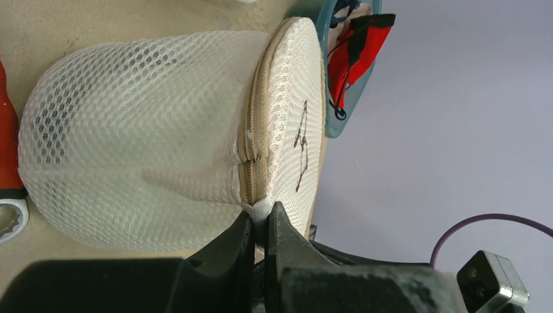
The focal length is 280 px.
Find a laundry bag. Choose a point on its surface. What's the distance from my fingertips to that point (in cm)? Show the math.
Where the fingertips would meet: pixel (265, 206), depth: about 14.8 cm
Laundry bag: pixel (171, 132), depth: about 14.3 cm
Forward = object depth - fingertip depth = 14.3 - 14.8 = -0.5 cm
Right of the fingertips: about -4.8 cm
Down from the fingertips: about -3.9 cm
Total distance = sqrt(forward^2 + right^2 + down^2) = sqrt((-0.5)^2 + (-4.8)^2 + (-3.9)^2) = 6.2 cm
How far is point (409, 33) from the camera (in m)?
0.70
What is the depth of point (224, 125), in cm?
13.7
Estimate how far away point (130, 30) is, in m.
0.22
